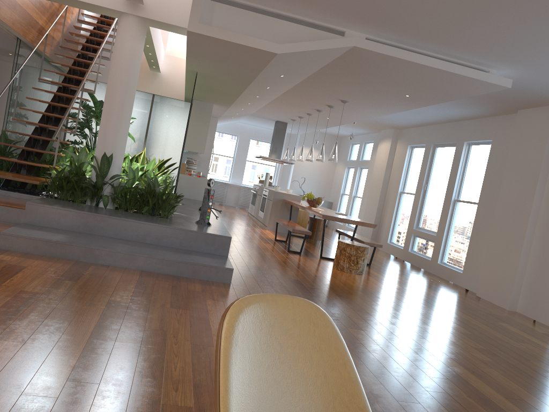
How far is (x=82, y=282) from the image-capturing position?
370cm

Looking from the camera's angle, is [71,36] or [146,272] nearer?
[146,272]

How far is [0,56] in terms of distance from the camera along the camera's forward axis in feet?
29.4

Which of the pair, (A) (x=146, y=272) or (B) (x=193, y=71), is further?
(B) (x=193, y=71)

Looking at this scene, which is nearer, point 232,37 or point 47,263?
point 47,263

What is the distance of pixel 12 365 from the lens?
86.6 inches

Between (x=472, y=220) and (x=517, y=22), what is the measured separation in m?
4.33

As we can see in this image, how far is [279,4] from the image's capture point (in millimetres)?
4507

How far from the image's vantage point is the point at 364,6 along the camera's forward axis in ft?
13.6

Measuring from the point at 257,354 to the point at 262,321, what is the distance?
99 mm

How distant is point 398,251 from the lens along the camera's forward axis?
9.67 m

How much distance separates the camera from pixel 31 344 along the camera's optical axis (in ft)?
8.04

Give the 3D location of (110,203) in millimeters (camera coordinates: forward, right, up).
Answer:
(5555, -1914, 28)

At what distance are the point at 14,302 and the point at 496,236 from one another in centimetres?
602

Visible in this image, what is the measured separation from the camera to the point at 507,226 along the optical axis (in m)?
6.51

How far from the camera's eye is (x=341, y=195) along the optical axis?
13743mm

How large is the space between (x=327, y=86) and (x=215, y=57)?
209cm

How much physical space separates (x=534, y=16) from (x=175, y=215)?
14.2 ft

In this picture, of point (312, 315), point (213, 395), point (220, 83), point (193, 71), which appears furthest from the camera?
point (220, 83)

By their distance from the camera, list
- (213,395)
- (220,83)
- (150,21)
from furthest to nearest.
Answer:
(220,83) > (150,21) > (213,395)

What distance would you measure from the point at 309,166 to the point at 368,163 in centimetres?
265

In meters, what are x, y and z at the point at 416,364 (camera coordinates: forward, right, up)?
(3.34, 1.00, -1.11)

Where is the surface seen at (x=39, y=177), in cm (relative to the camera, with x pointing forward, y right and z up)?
(576, -285, 34)
